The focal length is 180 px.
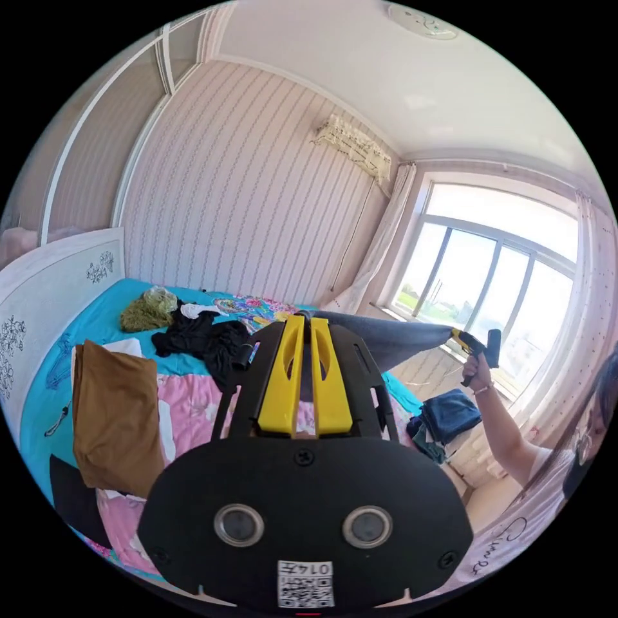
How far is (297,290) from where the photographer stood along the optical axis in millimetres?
2216

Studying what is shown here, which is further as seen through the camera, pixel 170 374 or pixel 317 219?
pixel 317 219

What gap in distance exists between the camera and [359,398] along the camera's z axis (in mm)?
69

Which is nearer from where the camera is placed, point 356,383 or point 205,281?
point 356,383

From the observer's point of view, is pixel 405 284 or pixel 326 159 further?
pixel 405 284

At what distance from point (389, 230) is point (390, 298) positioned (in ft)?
2.933

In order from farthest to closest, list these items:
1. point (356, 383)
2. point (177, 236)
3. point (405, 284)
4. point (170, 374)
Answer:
point (405, 284)
point (177, 236)
point (170, 374)
point (356, 383)

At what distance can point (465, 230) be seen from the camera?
1.525 metres

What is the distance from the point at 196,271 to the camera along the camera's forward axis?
1.504m

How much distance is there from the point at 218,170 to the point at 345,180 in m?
1.401

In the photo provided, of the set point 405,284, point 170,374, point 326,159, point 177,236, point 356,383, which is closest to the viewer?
point 356,383

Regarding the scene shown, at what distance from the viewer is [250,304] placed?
5.637 feet

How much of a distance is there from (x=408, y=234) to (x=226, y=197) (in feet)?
7.079

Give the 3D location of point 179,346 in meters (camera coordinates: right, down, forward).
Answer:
(-0.713, 0.166, 0.809)

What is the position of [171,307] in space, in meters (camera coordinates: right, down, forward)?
(-0.947, -0.051, 1.003)

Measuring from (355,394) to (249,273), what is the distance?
1.928 meters

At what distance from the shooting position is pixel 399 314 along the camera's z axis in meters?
2.133

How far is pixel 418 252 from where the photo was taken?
2.043 meters

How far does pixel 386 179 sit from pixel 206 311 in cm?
257.3

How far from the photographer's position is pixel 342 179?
1.760 meters

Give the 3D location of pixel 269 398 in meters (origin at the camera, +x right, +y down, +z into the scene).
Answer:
(-0.017, 0.034, 0.068)

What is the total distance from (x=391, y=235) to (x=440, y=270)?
747 millimetres

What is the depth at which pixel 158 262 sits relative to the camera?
4.115 feet
